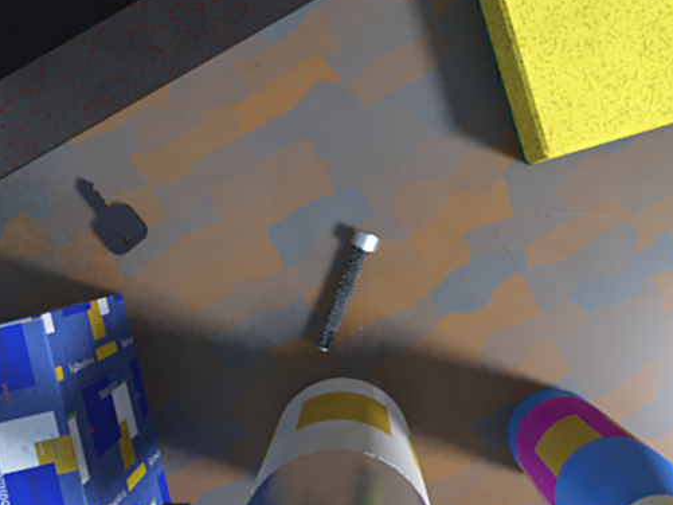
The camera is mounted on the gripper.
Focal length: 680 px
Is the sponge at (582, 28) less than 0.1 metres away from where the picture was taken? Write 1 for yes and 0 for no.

0

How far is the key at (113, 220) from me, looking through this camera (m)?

0.313 metres.

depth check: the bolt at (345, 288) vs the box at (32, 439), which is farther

The bolt.

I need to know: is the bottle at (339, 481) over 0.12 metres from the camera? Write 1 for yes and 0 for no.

1

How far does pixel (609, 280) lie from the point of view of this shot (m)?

0.311 metres.

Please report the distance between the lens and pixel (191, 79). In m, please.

0.313 metres.

